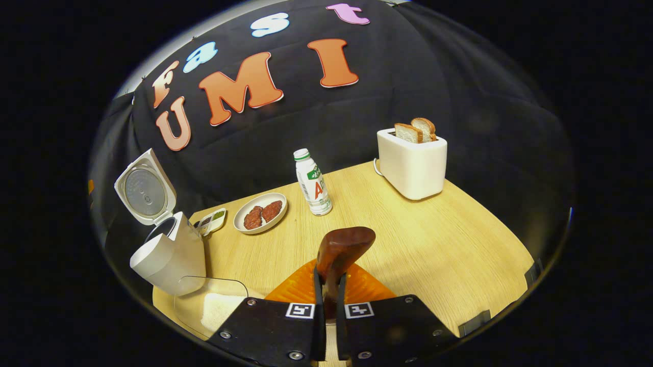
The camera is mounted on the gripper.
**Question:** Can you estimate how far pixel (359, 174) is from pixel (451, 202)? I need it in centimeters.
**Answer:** 34 cm

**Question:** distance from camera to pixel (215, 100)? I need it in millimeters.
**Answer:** 476 mm

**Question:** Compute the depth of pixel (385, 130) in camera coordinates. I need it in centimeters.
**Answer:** 42 cm

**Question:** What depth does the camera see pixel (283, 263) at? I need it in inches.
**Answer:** 12 in

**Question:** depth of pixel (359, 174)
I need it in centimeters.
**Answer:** 58 cm

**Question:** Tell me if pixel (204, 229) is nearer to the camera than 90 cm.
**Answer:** Yes

